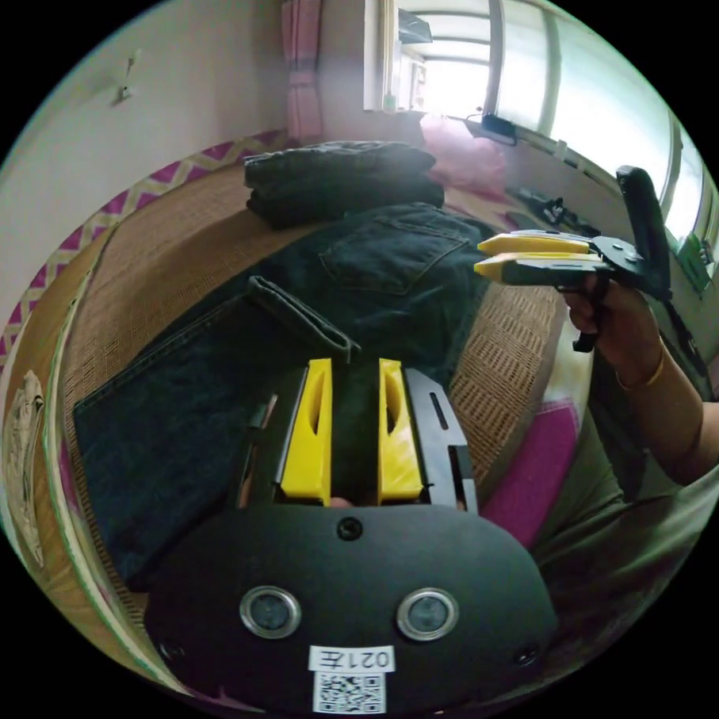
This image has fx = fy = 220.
The camera's distance to the point at column 446, row 166 is greater than its distance to the point at column 529, row 425 by 42.5cm.
The range from the camera to the point at column 208, row 214 is 48.1cm.
Between the point at column 510, row 513 and the point at column 261, row 216, the one closer to the camera is the point at column 510, row 513.
Between the point at column 436, row 175 and the point at column 470, row 338, the lens is nearest to the point at column 470, row 338.
